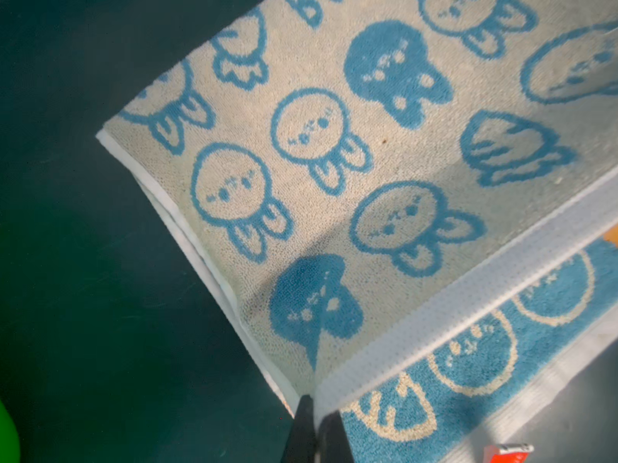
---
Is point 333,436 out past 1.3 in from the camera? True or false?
true
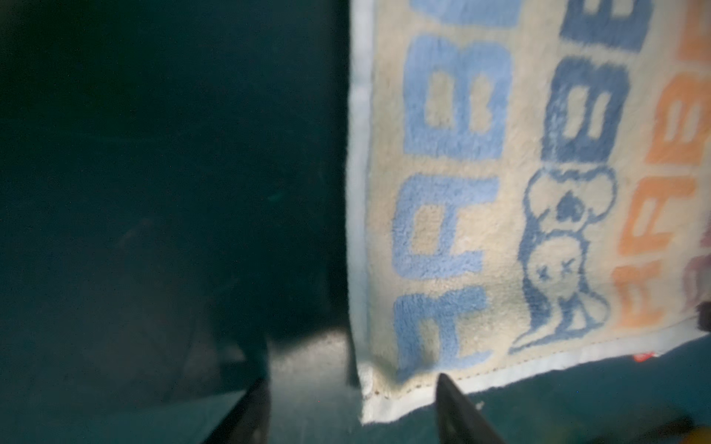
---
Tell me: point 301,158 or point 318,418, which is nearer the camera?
point 301,158
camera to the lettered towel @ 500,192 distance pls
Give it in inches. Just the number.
3.9
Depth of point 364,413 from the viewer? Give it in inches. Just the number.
4.4
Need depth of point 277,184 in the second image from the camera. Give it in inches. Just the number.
3.2
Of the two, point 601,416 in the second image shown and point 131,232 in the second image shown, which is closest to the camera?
point 131,232 in the second image shown
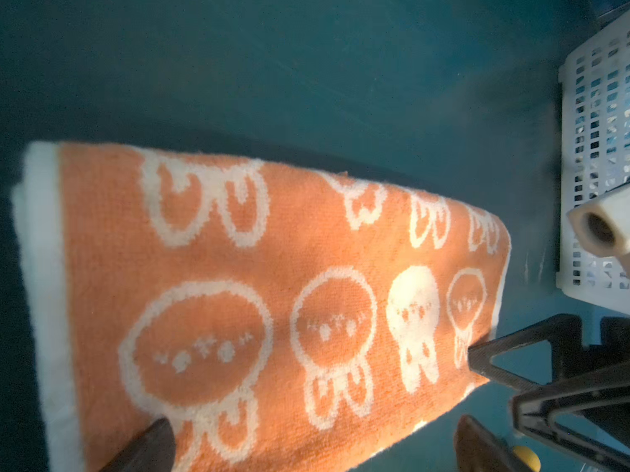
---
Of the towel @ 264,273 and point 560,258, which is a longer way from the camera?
point 560,258
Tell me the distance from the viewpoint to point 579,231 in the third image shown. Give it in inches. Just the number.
6.6
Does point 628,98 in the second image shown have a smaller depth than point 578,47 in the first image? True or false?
true
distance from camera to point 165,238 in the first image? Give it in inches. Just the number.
6.4
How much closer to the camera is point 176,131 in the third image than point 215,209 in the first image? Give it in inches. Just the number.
1.9
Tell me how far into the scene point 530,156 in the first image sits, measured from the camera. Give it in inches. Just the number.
5.4
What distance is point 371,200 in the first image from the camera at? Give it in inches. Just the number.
5.7
